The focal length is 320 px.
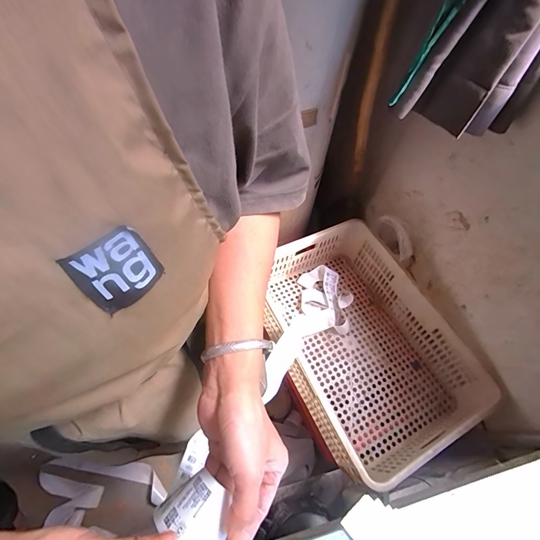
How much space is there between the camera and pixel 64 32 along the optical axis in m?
0.111

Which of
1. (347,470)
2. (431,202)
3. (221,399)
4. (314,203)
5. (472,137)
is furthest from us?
(314,203)

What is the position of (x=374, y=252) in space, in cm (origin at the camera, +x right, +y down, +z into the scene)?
(30.5, -5.2, 94.0)

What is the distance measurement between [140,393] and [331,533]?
0.832 ft

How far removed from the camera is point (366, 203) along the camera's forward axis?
1098 mm

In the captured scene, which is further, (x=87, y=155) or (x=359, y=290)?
(x=359, y=290)

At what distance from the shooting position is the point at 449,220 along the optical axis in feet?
2.572

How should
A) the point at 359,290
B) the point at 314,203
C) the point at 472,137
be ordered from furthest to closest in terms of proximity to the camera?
the point at 314,203 > the point at 359,290 > the point at 472,137

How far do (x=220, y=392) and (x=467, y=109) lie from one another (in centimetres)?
58.2

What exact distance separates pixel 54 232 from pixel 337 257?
0.974 m

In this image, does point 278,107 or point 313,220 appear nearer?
point 278,107

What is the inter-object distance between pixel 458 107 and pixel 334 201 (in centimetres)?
66.5

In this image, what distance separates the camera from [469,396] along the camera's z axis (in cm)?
78.7

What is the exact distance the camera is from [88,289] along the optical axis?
15.8cm

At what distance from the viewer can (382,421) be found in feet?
2.633

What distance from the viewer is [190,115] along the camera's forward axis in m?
0.154

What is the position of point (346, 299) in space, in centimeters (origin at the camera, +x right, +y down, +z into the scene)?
(22.4, 8.6, 95.0)

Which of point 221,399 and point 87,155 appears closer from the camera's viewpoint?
point 87,155

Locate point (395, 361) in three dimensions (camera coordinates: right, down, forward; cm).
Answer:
(34.4, 24.9, 88.3)

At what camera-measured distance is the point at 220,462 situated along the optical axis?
0.281 metres

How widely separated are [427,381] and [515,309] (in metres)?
0.316

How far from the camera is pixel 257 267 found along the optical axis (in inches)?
11.38

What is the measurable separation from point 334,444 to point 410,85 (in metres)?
0.753
